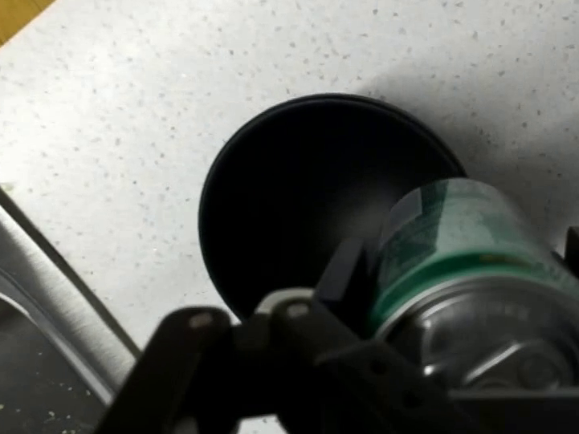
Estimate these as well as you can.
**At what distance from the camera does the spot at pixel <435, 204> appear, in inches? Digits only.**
6.5

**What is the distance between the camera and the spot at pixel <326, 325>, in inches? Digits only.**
4.6

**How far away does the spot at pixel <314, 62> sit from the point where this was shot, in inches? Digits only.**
11.3

